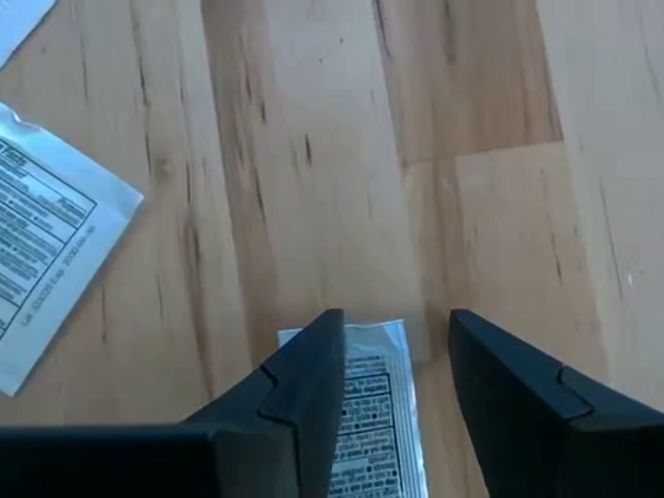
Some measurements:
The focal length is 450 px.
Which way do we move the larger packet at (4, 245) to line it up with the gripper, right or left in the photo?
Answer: Right.
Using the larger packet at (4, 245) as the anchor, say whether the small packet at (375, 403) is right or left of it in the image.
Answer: Right.
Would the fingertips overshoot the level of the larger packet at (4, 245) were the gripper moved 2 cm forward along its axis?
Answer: Yep.
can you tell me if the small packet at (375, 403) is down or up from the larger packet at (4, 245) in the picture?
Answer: Down.
